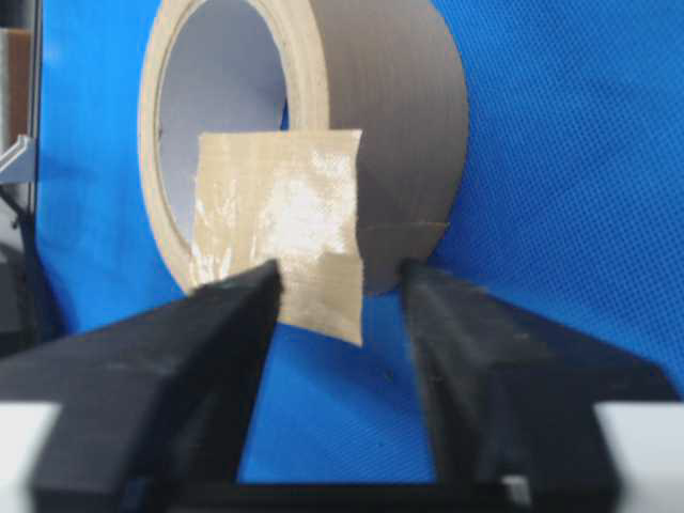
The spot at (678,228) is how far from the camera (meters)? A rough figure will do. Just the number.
0.13

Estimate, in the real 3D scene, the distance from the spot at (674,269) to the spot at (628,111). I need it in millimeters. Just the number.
32

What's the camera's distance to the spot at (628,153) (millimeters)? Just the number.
132

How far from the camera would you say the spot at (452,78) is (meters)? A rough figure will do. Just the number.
0.15

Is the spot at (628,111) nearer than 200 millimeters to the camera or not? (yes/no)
Yes.

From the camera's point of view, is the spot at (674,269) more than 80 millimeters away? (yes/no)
Yes.

